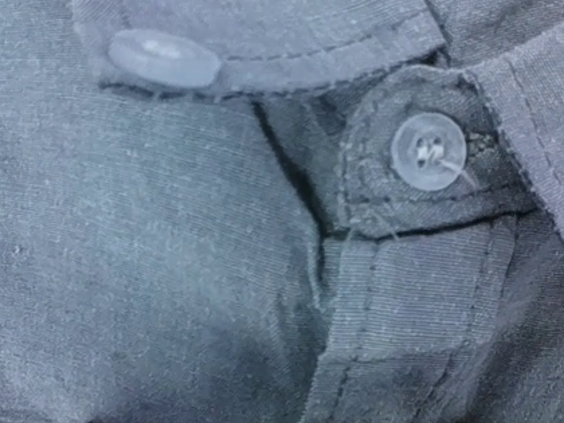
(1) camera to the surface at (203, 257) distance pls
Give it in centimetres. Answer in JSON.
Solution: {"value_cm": 8.6}
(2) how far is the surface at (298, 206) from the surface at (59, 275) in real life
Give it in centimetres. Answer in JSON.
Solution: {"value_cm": 5.0}
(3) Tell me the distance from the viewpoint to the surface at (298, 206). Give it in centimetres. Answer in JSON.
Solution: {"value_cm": 8.6}
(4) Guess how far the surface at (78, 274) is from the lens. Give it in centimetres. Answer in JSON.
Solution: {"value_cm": 8.5}
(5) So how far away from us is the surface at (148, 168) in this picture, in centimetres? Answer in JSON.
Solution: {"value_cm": 8.7}
